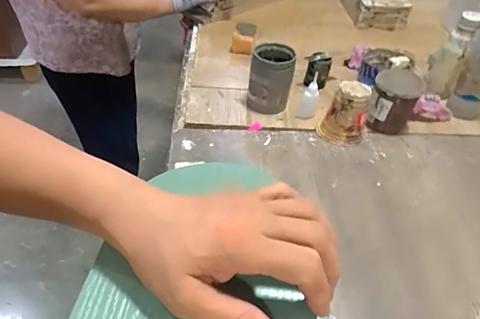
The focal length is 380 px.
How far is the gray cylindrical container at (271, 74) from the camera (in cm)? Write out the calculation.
Opposite edges: (275, 43), (267, 115)
True size ≈ 14.5 cm
Size in the image = sqrt((275 - 267)^2 + (115 - 43)^2) = 72 px
Depth = focal length * true size / size in the image = 380 * 14.5 / 72 = 76.5 cm
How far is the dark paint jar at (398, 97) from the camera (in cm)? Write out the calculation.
Opposite edges: (402, 67), (389, 135)
True size ≈ 13.3 cm
Size in the image = sqrt((402 - 389)^2 + (135 - 67)^2) = 69 px
Depth = focal length * true size / size in the image = 380 * 13.3 / 69 = 73.2 cm
